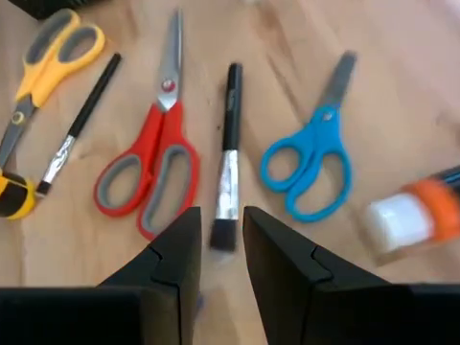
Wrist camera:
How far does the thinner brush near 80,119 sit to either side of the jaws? 10.7cm left.
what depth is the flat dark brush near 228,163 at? Around 21.0cm.
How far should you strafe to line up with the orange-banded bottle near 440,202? 10.9cm right.
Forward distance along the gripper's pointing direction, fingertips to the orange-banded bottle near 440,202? Around 4.2cm.
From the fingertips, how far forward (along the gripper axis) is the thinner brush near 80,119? Around 15.6cm.
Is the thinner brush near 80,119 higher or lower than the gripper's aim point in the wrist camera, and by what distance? 0.5cm up.
